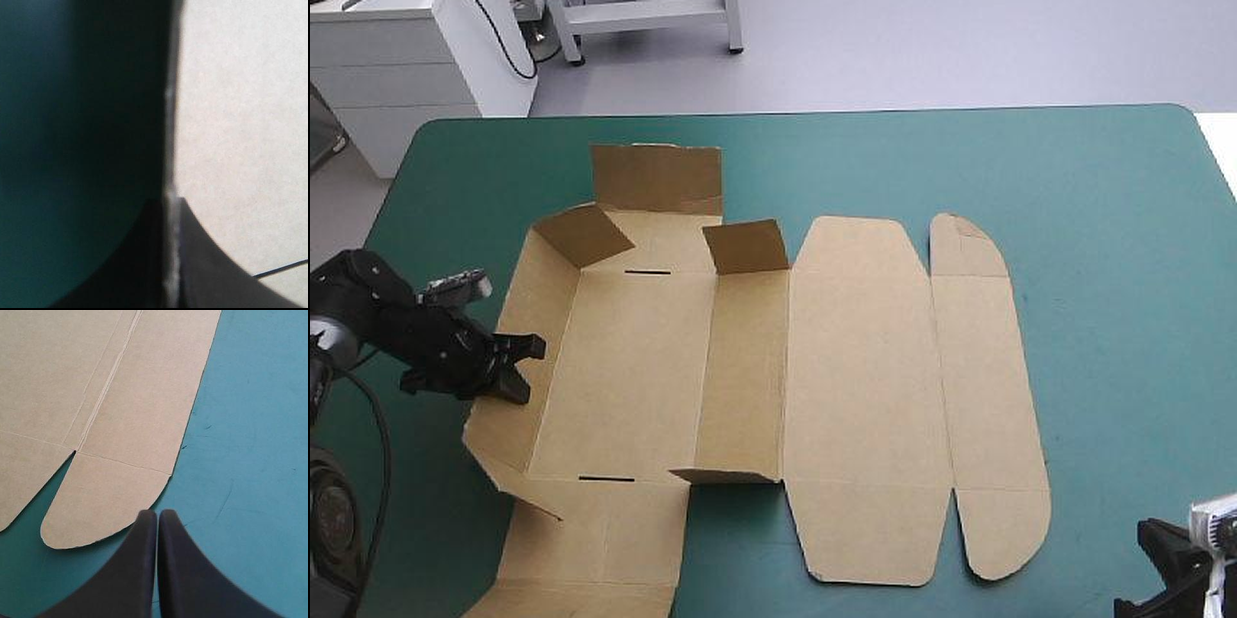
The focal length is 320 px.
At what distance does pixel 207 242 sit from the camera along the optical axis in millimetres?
86

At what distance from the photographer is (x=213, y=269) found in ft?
0.239

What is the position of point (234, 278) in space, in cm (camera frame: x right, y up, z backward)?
(1.7, -2.6, -6.9)

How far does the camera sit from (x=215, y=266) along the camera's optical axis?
0.074 meters

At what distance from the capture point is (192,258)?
7.8 cm

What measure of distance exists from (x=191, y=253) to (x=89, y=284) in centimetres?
2.6

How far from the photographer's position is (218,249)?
83 mm

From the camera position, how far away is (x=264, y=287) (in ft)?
0.215

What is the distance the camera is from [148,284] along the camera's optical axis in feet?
0.222

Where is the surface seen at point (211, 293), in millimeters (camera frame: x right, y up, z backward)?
(11, -27, -63)

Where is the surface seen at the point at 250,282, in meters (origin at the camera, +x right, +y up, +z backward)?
(0.020, -0.027, -0.067)

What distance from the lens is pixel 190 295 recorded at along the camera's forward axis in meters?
0.063

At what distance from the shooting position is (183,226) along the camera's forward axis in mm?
94
